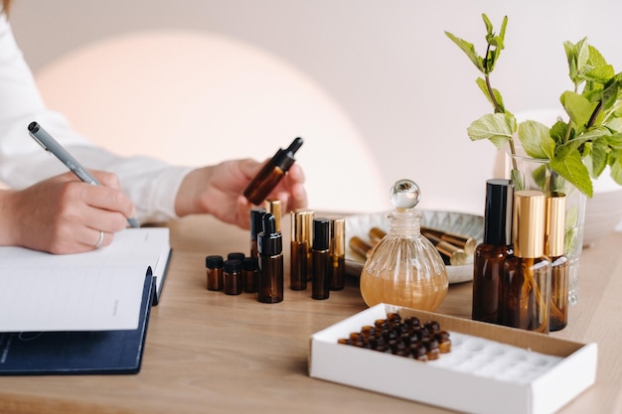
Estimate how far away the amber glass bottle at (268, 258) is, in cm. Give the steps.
Endpoints: (269, 213), (271, 303)
Actual span ≈ 10.9 cm
Apparent span = √((271 − 269)² + (303 − 213)²) = 90 px
Focal length ≈ 780 px
Distance from the camera = focal length × actual span ÷ apparent span = 780 × 10.9 ÷ 90 = 94.5 cm
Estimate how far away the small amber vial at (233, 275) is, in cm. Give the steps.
Endpoints: (232, 259), (232, 295)
Actual span ≈ 4.5 cm
Apparent span = 295 − 259 = 36 px
Distance from the camera = focal length × actual span ÷ apparent span = 780 × 4.5 ÷ 36 = 97.5 cm
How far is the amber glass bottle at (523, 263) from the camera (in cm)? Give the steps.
Endpoints: (533, 190), (525, 330)
Actual span ≈ 14.6 cm
Apparent span = √((533 − 525)² + (330 − 190)²) = 140 px
Distance from the camera = focal length × actual span ÷ apparent span = 780 × 14.6 ÷ 140 = 81.3 cm
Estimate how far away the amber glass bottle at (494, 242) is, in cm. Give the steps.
Endpoints: (505, 179), (482, 321)
Actual span ≈ 15.4 cm
Apparent span = √((505 − 482)² + (321 − 179)²) = 144 px
Distance from the camera = focal length × actual span ÷ apparent span = 780 × 15.4 ÷ 144 = 83.4 cm
